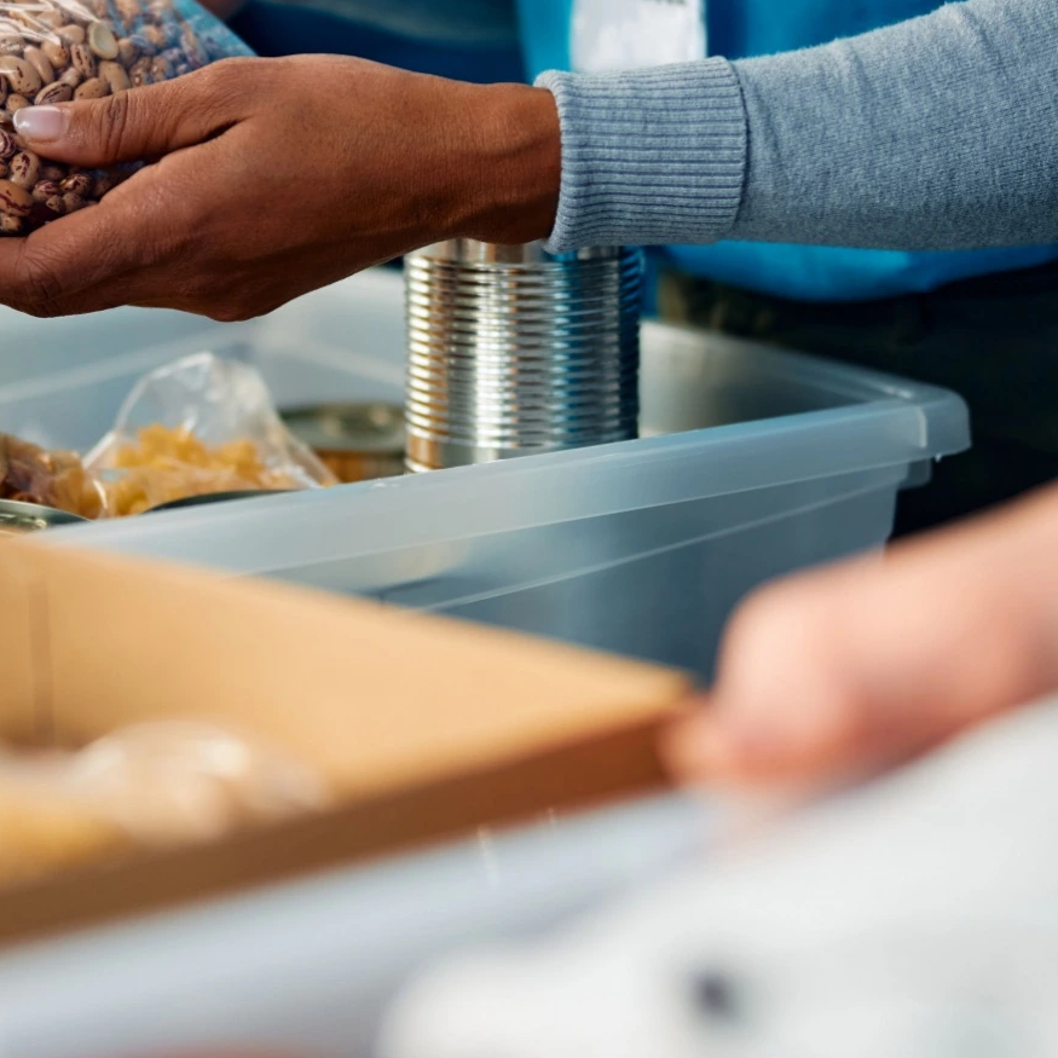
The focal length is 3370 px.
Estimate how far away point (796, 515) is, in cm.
105.7
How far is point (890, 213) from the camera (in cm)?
102.6
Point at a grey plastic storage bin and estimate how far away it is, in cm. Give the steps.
Pixel: (595, 509)
Edges: (65, 538), (965, 444)
Apparent size = sqrt((965 - 65)**2 + (538 - 444)**2) = 905 px
Actual size ~ 27.4 cm
Depth = focal length * actual size / apparent size = 3370 * 27.4 / 905 = 102.0 cm
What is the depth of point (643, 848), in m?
0.642
